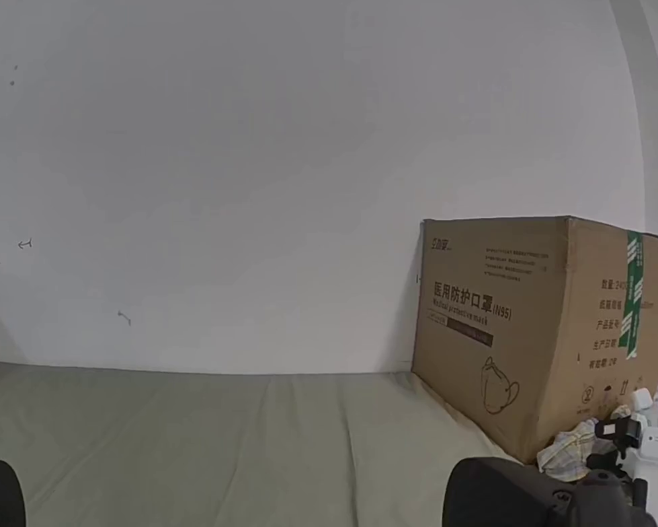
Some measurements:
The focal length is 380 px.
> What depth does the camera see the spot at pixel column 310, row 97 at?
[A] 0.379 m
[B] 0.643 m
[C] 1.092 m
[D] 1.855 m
[C]
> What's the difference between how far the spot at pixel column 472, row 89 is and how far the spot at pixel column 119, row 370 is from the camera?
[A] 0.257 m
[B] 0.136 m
[A]
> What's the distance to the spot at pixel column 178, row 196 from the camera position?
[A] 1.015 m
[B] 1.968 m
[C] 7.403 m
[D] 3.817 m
[A]
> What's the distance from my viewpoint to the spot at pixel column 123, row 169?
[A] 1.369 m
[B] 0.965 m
[B]
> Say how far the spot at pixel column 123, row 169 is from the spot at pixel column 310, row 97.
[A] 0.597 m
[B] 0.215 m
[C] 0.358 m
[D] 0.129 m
[A]
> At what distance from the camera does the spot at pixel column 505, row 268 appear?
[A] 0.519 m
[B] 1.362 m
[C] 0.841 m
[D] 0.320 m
[C]
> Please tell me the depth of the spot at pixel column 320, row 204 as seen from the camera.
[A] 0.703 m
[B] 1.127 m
[B]
